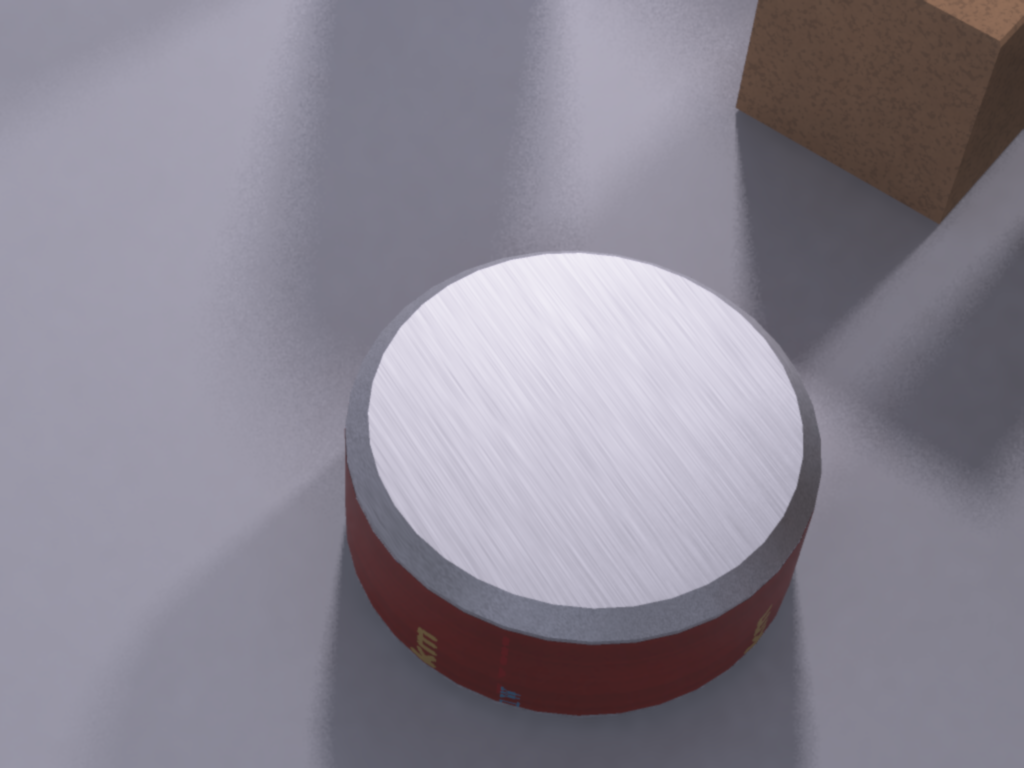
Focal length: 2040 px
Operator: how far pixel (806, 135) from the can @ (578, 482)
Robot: 131 mm
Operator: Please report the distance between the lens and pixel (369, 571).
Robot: 361 mm
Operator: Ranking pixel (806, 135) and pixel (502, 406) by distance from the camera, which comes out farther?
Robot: pixel (806, 135)
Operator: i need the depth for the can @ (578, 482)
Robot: 351 mm
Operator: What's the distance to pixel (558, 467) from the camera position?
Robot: 353 mm
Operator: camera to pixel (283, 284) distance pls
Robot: 419 mm
